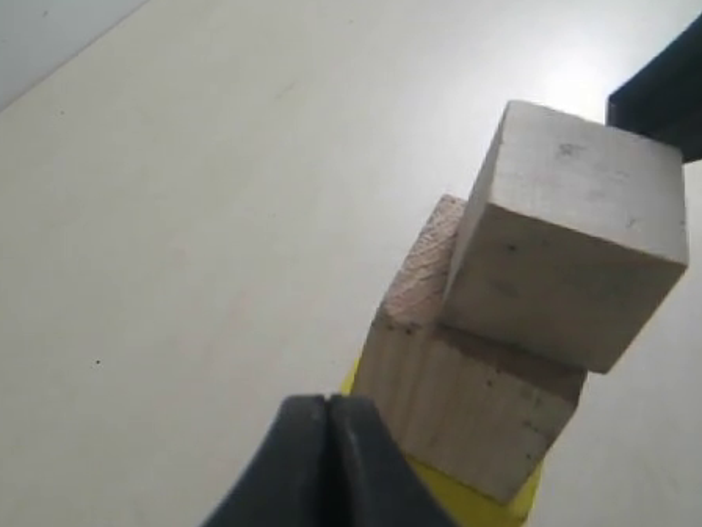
closer to camera (point (296, 389) vs point (207, 112)): point (296, 389)
lens-to-point (265, 258) distance (centimetres): 44
point (207, 182) minus point (622, 284) depth (centimetres): 32
sensor-to-point (267, 135) distance (centimetres): 52
distance camera to point (478, 160) (centimetres): 54
point (265, 258) / point (622, 284) distance (centimetres): 30
point (207, 112) distance from point (207, 182) (centimetres): 7
